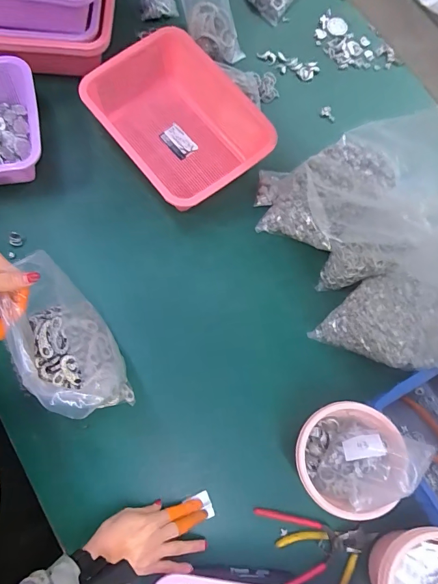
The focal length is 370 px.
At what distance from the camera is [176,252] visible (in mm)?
684

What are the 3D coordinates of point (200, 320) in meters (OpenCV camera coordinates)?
(-0.037, 0.056, 0.665)

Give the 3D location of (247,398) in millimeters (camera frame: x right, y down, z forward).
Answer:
(47, 192, 643)

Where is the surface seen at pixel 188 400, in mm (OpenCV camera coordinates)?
(-57, 199, 641)

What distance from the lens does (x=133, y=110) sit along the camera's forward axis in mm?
733

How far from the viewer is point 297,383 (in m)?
0.642

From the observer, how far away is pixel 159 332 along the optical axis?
657mm

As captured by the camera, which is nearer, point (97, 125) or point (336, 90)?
point (97, 125)

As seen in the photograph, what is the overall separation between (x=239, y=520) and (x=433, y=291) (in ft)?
1.575

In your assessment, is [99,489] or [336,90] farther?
[336,90]

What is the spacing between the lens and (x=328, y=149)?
725 mm

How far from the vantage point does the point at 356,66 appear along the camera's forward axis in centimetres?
86.0

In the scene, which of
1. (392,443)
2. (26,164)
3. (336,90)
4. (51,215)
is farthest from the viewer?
(336,90)

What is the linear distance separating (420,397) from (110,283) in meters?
0.566

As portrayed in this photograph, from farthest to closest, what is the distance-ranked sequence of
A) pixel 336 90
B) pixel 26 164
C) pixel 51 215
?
pixel 336 90 → pixel 51 215 → pixel 26 164

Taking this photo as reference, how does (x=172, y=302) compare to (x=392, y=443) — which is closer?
(x=392, y=443)

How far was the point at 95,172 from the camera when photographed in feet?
2.278

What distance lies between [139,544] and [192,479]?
0.466ft

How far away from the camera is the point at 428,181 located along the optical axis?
0.709 m

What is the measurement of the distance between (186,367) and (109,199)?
0.340 m

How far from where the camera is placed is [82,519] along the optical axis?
519mm

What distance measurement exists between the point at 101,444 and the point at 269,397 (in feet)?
0.979

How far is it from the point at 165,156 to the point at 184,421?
1.647ft
